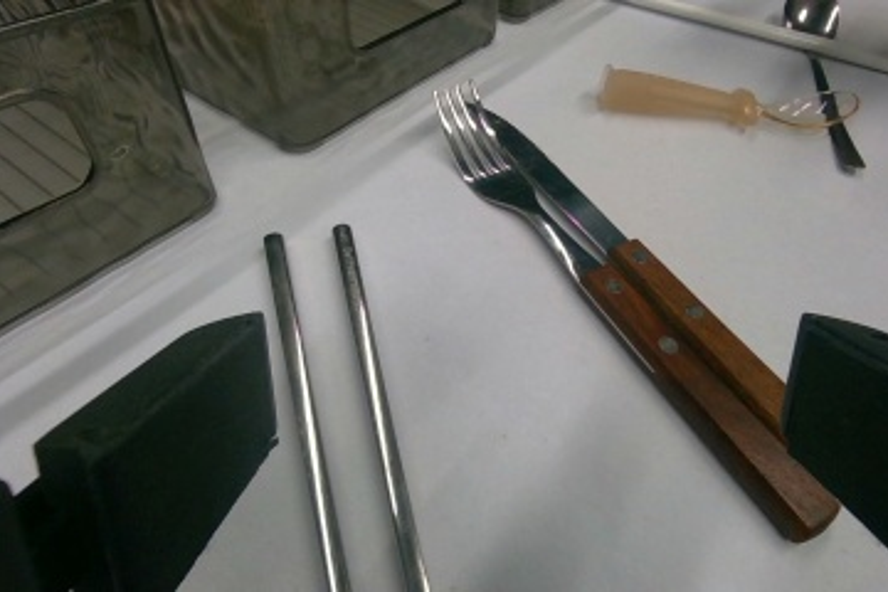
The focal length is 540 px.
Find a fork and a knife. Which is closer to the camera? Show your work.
Fork: pixel (788, 494), depth ~ 13.8 cm
Knife: pixel (726, 353), depth ~ 16.6 cm
Compare the depths: 13.8 < 16.6
Answer: fork
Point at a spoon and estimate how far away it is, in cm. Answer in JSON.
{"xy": [807, 23], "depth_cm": 32.6}
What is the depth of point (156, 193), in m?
0.176
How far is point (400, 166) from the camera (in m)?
0.225
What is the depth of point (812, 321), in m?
0.082
